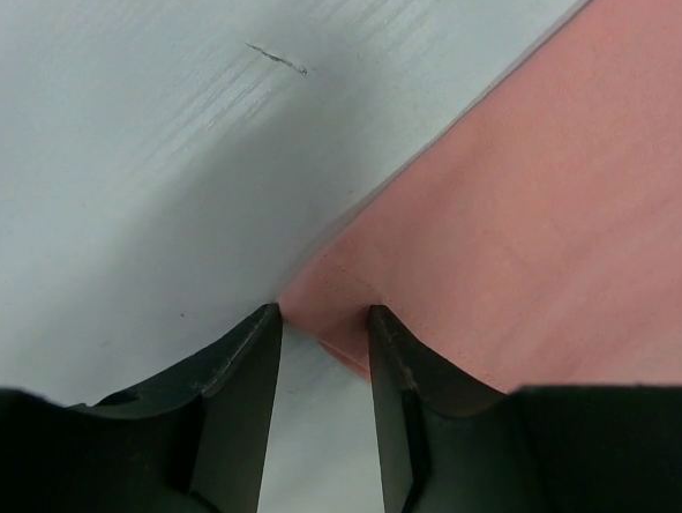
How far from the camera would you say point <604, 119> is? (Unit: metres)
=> Approx. 0.130m.
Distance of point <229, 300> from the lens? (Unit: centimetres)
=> Approx. 14.7cm.
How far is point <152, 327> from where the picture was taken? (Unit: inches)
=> Approx. 5.9in.
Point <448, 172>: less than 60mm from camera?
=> No.
